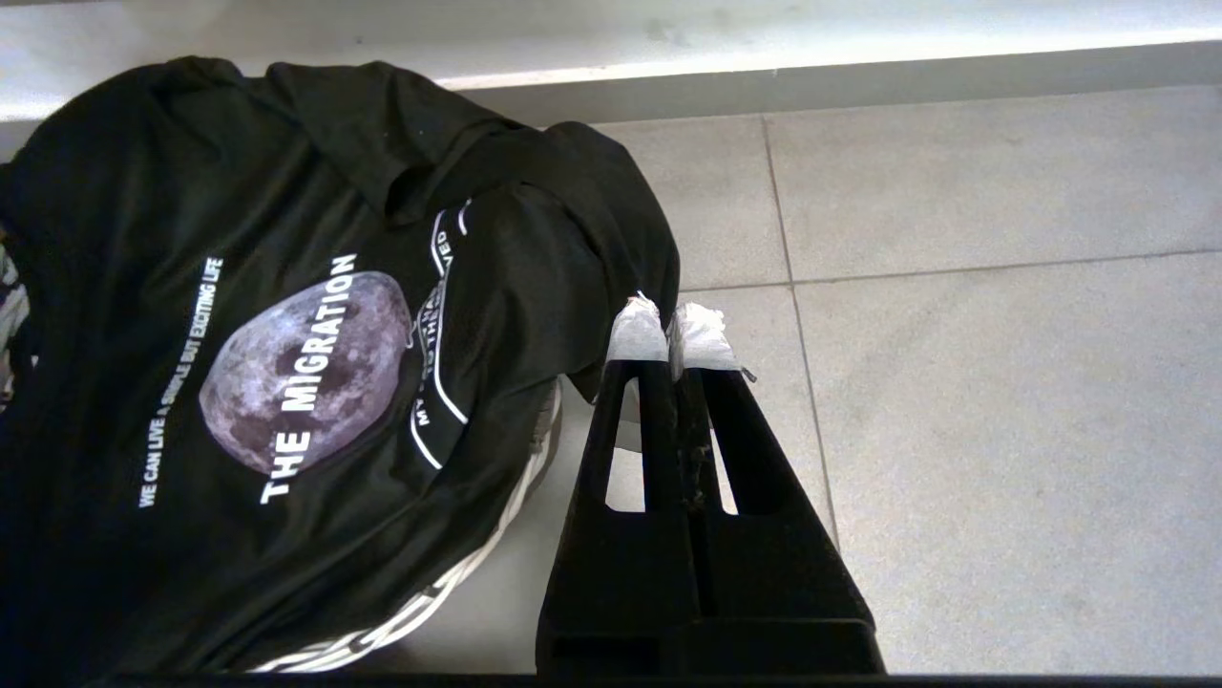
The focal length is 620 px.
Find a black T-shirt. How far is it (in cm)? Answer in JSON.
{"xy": [287, 315], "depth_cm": 36.7}
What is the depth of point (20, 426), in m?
0.326
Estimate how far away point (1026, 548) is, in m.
0.604
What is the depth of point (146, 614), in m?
0.298
